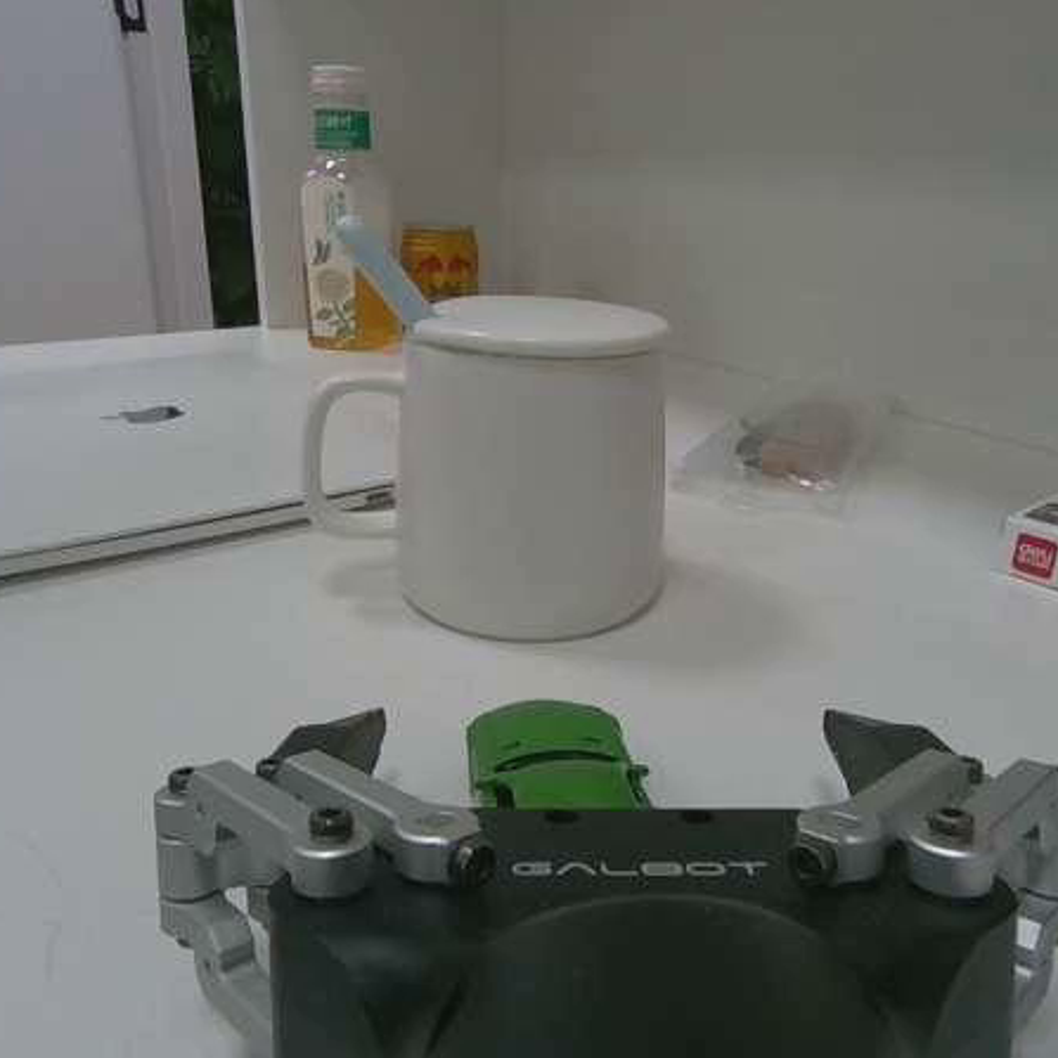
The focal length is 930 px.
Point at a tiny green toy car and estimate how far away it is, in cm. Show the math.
Position in the image: (555, 758)
Edge pixels: (467, 756), (630, 756)
Size in the image = 630 - 467 = 163 px
True size ≈ 3.7 cm
Depth = focal length * true size / size in the image = 930 * 3.7 / 163 = 21.1 cm
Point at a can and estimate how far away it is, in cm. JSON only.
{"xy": [436, 261], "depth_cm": 74.4}
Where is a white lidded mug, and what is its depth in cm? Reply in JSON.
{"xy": [531, 469], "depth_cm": 27.7}
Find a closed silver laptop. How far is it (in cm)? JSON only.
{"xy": [102, 448], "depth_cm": 43.6}
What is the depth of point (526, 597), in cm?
29.0
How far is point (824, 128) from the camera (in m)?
0.591
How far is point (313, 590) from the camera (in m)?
0.321
